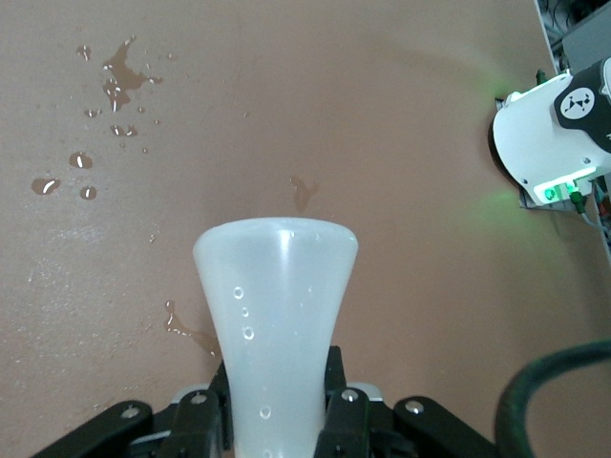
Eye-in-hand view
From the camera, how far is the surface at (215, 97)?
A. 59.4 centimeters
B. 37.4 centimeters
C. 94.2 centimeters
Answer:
B
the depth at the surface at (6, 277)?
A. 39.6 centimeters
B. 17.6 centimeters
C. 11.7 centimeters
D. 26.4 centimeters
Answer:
D
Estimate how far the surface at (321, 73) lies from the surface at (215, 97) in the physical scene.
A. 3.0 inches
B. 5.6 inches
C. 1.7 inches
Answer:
B
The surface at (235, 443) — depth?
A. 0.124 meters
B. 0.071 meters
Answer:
A
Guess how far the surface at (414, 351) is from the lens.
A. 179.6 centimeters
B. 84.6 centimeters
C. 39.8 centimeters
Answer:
C
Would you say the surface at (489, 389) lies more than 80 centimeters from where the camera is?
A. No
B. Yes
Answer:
A
